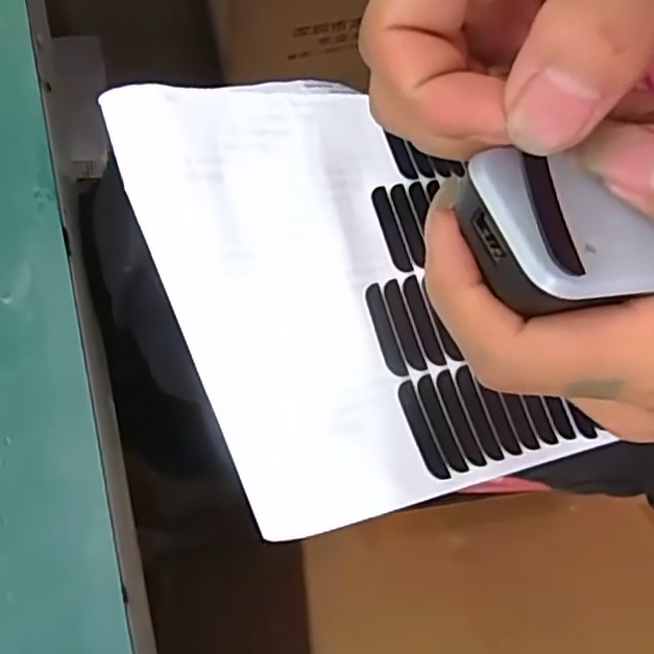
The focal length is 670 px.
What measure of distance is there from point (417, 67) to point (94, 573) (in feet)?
0.592

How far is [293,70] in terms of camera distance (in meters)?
0.863

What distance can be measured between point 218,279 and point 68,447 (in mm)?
78

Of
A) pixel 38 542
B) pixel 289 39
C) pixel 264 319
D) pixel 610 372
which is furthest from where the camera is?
pixel 289 39

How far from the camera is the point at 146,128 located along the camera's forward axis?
23.5 centimetres

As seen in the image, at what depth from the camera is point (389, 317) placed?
0.268 m

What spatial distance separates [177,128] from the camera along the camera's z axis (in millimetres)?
240

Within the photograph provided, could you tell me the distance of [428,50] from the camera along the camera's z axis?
156 mm

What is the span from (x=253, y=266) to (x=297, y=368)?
0.133 feet

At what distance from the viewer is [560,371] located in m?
0.159

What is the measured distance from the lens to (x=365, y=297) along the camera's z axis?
265mm

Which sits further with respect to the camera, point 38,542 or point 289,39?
point 289,39

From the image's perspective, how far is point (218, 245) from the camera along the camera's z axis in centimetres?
24.2

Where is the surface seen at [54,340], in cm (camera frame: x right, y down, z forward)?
(-9.6, 0.4, 22.3)

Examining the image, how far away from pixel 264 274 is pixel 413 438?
0.080 metres

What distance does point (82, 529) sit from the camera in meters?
0.215

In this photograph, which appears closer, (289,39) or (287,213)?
(287,213)

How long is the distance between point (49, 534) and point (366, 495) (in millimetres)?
105

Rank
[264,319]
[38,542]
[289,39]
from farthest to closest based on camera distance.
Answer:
[289,39] → [264,319] → [38,542]

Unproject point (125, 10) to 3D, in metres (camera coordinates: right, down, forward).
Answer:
(-0.322, -0.501, 0.989)

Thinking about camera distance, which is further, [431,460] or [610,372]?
[431,460]

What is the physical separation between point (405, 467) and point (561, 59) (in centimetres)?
14.9

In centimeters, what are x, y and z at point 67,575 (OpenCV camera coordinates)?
(-8.5, 7.9, 21.3)
